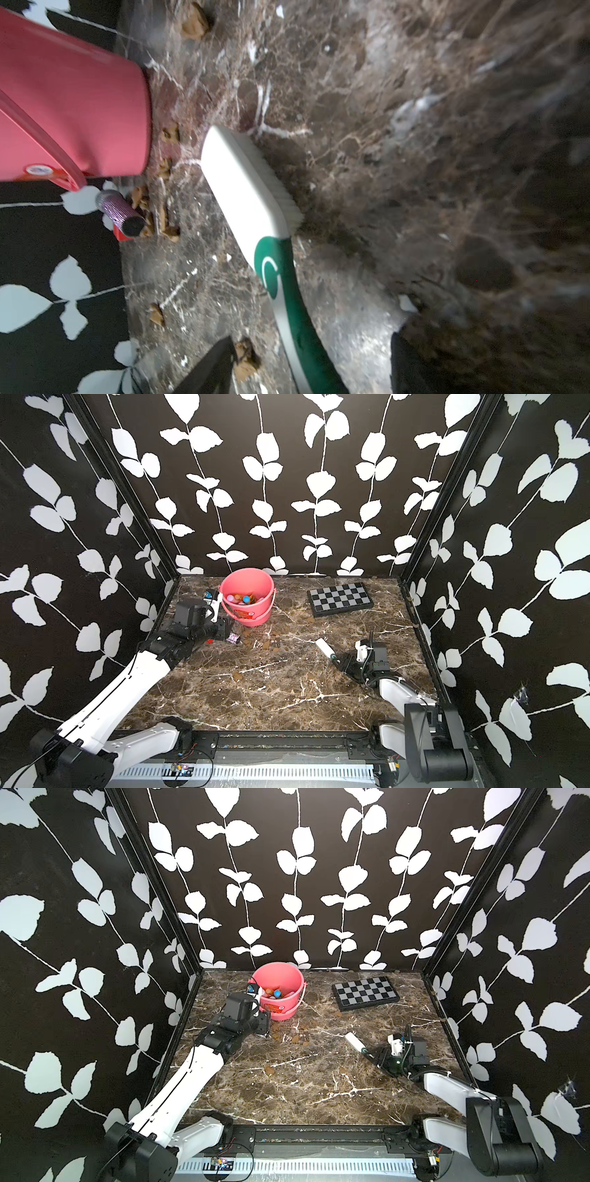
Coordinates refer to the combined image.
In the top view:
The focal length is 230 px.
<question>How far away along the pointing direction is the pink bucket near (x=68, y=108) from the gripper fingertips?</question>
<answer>Close to 0.221 m.</answer>
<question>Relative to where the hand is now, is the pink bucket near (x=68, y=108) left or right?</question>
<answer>I'm going with left.</answer>
